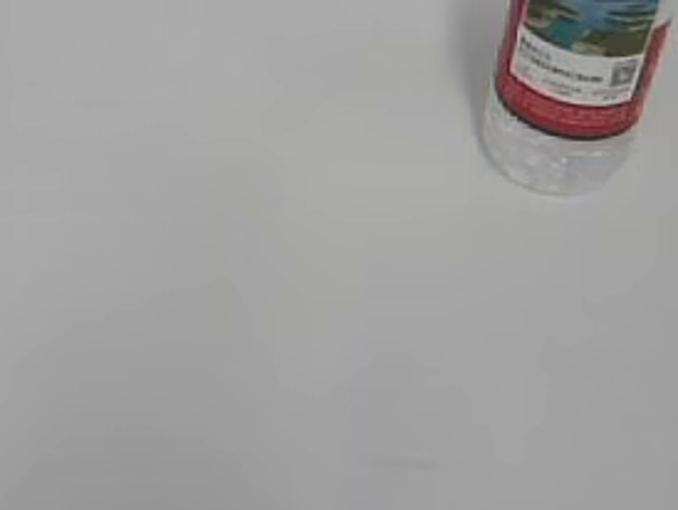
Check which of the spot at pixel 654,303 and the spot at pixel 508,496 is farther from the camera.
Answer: The spot at pixel 654,303, I'd say.
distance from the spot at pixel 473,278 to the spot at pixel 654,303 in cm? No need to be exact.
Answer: Around 7 cm.
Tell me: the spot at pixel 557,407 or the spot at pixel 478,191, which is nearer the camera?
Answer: I'd say the spot at pixel 557,407.
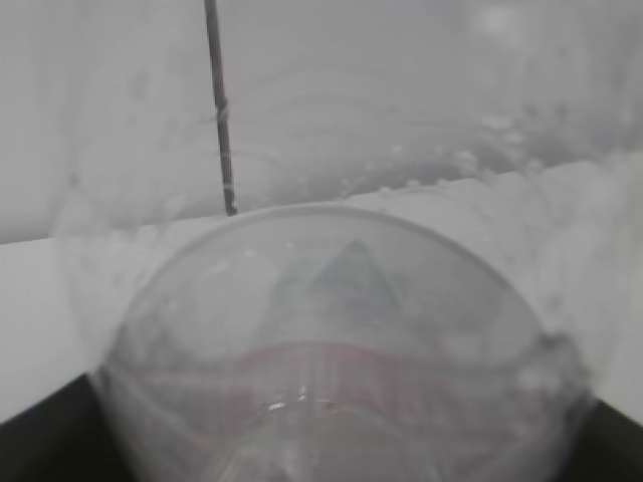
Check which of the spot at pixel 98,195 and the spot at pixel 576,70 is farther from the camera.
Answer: The spot at pixel 576,70, I'd say.
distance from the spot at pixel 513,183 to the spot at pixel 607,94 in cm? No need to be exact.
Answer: Around 12 cm.
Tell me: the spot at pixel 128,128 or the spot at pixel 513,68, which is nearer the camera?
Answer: I'd say the spot at pixel 128,128.
